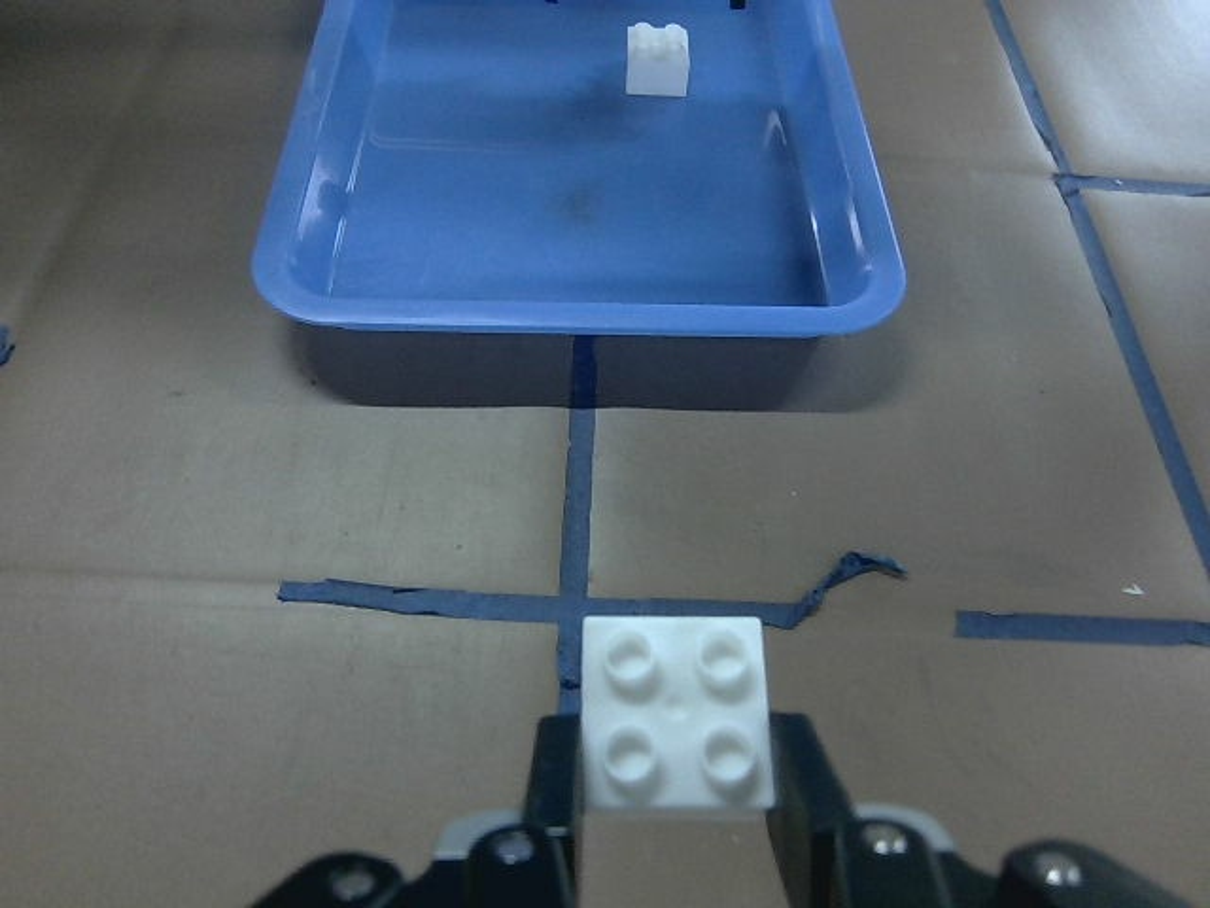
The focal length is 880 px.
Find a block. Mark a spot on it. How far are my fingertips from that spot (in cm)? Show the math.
Where the fingertips would meet: pixel (673, 770), depth: about 16.0 cm
Block: pixel (674, 714), depth: about 14.6 cm
Ahead = object depth - fingertip depth = 14.6 - 16.0 = -1.4 cm
Right of the fingertips: about -0.1 cm
Down from the fingertips: about -1.5 cm
Distance = sqrt(ahead^2 + right^2 + down^2) = sqrt((-1.4)^2 + (-0.1)^2 + (-1.5)^2) = 2.1 cm
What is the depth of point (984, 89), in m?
0.488
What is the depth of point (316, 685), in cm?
28.6
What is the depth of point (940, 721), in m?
0.288
